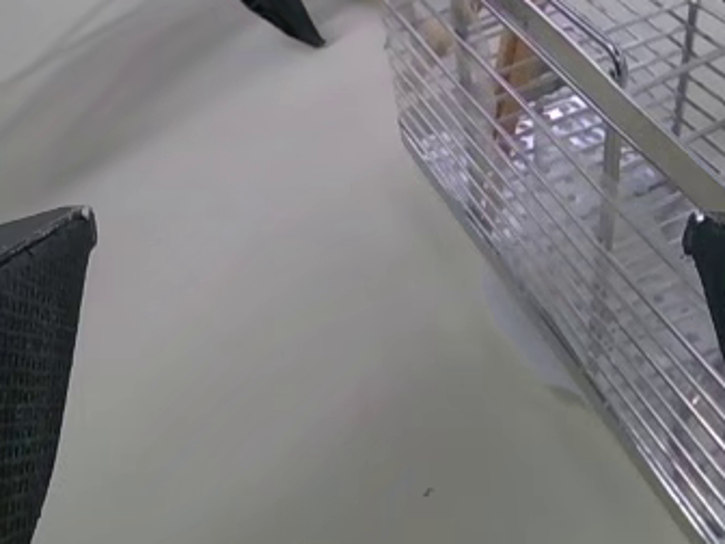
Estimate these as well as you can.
Along the camera's viewing axis, the surface at 626,102 is 18.2cm out.
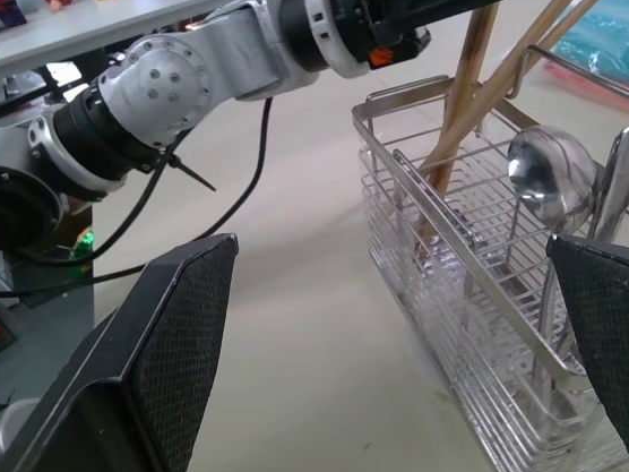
Along the camera's viewing axis, the metal spoon at 549,168 is 19.6cm out.
